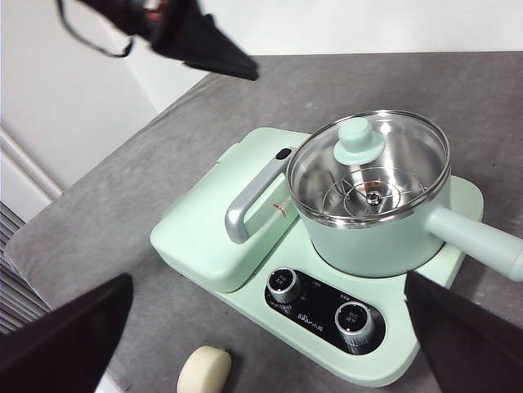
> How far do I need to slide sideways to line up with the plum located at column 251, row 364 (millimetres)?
No plum in this image.
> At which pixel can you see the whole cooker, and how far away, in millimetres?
column 244, row 245, 421 mm
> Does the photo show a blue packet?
No.
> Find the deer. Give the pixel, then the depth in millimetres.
No deer in this image.
